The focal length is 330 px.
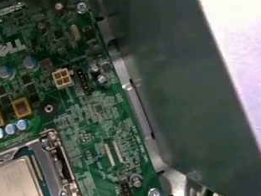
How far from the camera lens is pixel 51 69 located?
0.708 ft

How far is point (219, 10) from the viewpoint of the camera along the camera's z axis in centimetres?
8.3

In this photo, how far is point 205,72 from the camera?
0.096 m

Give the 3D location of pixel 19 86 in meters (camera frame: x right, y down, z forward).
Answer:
(-0.072, -0.007, 0.213)

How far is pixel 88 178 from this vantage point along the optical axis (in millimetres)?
214

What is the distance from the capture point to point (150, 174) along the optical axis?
0.219 metres

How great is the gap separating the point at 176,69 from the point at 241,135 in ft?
0.135

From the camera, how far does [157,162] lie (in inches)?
8.97

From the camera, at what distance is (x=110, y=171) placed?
0.216 meters

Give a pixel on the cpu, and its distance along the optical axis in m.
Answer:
(10, 188), 0.202 m

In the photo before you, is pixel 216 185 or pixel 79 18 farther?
pixel 79 18

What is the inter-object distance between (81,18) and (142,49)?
76mm

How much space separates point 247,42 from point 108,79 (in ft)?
0.472

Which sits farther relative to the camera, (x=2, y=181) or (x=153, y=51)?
(x=2, y=181)

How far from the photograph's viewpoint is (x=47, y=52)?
0.217 m

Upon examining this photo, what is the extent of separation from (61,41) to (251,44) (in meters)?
0.157

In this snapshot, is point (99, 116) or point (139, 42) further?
point (99, 116)

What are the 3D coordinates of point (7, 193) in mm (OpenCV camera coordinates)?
(-76, 59, 202)
